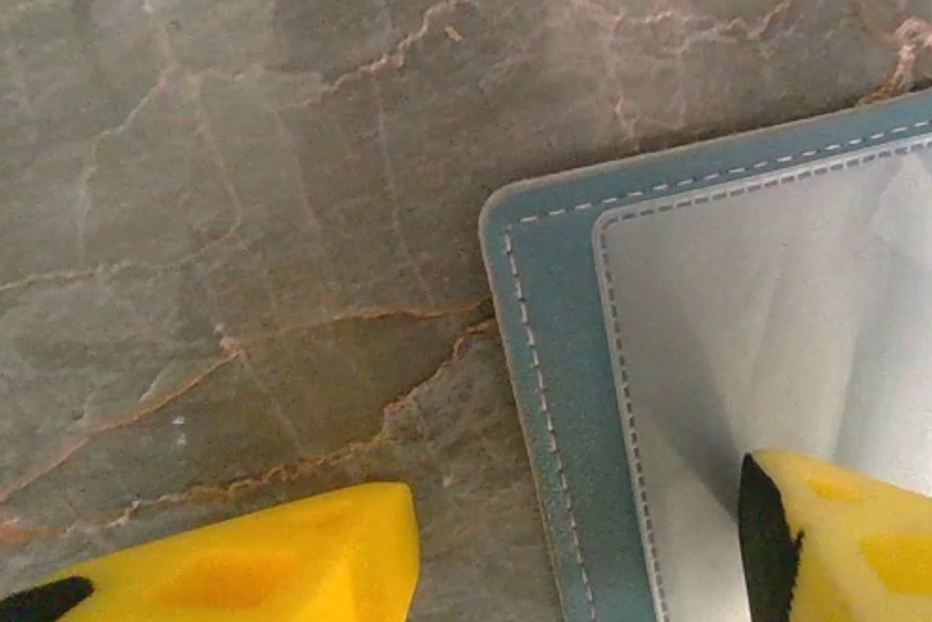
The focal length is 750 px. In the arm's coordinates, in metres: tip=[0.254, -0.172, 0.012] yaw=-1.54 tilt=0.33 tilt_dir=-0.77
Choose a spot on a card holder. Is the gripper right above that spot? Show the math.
Card holder: pixel (543, 386)
Going straight down, the gripper lands at: (566, 480)
Gap right in the picture ≈ -0.003 m
Gap up in the picture ≈ 0.013 m
Picture right, in the arm's axes = (cos(yaw), sin(yaw)) = (cos(-1.54), sin(-1.54)) = (0.031, -1.000)
Picture up, in the arm's axes = (-sin(yaw), cos(yaw)) = (1.000, 0.031)
Move = gap right * picture right + gap up * picture up = -0.003 * (0.031, -1.000) + 0.013 * (1.000, 0.031) = (0.013, 0.003) m
Goal = tip + move = (0.254, -0.172) + (0.013, 0.003) = (0.267, -0.169) m
Distance to move = sqrt(0.013^2 + 0.003^2) = 0.013 m
Lined up (within 0.02 m)? 0.013 < 0.02, so yes
